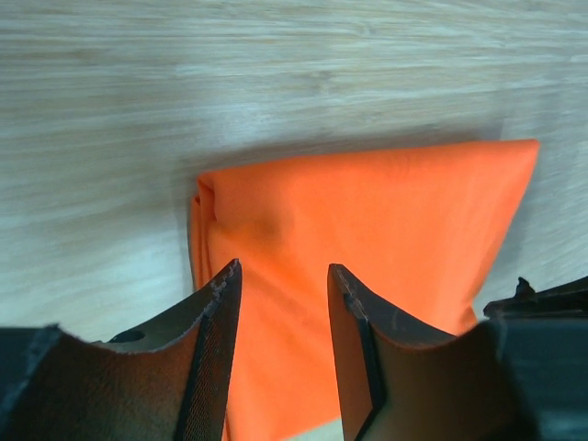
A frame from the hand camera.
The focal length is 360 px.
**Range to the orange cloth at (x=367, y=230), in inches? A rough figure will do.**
8 in

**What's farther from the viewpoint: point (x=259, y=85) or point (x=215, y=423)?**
point (x=259, y=85)

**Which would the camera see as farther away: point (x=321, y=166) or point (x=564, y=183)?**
point (x=564, y=183)

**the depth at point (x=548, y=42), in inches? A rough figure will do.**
11 in

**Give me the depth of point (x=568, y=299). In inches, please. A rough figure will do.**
11 in

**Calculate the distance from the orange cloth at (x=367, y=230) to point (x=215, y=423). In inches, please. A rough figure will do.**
5 in

